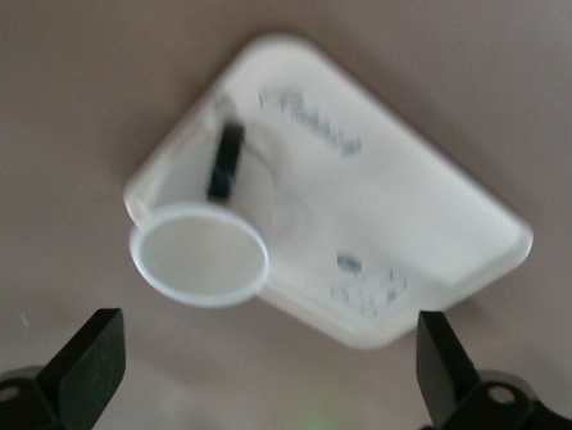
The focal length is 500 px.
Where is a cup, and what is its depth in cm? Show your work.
Position in the image: (199, 249)
Endpoints: (196, 306), (206, 138)
Apparent span = sqrt((206 - 196)^2 + (306 - 138)^2) = 168 px
Real span ≈ 12.4 cm
Distance from the camera = focal length * real span / apparent span = 500 * 12.4 / 168 = 36.9 cm
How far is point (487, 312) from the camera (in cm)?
49.8
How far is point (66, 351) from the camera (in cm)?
12.2
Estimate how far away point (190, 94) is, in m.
0.36
